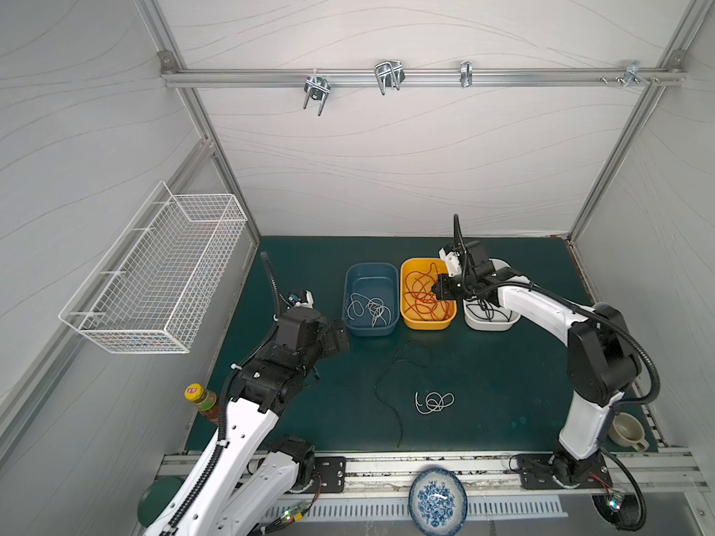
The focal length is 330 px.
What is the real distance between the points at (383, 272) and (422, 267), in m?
0.123
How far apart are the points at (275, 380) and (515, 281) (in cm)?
46.9
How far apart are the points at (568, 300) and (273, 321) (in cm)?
49.9
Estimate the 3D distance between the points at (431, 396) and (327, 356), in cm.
33.4
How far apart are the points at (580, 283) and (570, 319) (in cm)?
67.6
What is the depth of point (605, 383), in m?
0.496
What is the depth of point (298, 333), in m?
0.534
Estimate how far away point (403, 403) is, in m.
0.855
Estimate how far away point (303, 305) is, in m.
0.649
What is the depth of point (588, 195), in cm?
113.9
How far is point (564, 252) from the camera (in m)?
1.208
